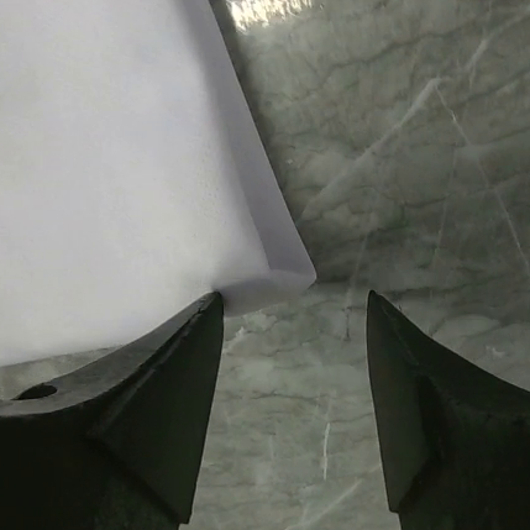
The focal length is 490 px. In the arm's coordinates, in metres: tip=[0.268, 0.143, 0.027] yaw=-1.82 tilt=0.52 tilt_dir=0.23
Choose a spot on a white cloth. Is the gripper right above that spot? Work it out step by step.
White cloth: pixel (93, 188)
Where the gripper would land: (297, 299)
Error right in the picture ≈ -0.062 m
Error up in the picture ≈ 0.035 m
Picture right, in the arm's axes = (cos(yaw), sin(yaw)) = (cos(-1.82), sin(-1.82)) = (-0.247, -0.969)
Picture up, in the arm's axes = (-sin(yaw), cos(yaw)) = (0.969, -0.247)
Move = error right * picture right + error up * picture up = -0.062 * (-0.247, -0.969) + 0.035 * (0.969, -0.247) = (0.049, 0.051) m
Target = tip + move = (0.268, 0.143) + (0.049, 0.051) = (0.317, 0.194) m
Distance to move = sqrt(0.049^2 + 0.051^2) = 0.071 m
Lined up (within 0.02 m)? 0.071 >= 0.02, so no
